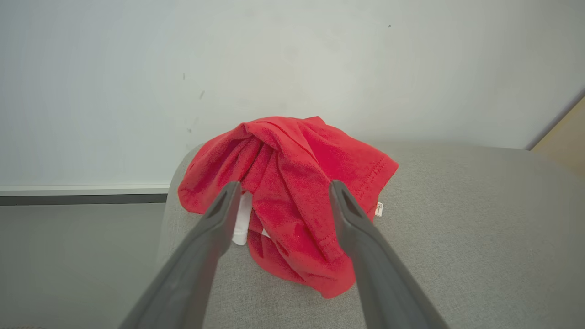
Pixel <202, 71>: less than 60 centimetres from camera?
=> yes
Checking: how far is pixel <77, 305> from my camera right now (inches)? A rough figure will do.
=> about 17 inches
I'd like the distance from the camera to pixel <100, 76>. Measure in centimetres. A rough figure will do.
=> about 41 centimetres
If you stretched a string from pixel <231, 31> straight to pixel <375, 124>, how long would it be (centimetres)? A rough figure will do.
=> about 40 centimetres
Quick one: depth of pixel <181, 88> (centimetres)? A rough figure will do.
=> about 45 centimetres
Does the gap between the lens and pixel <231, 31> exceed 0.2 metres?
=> yes
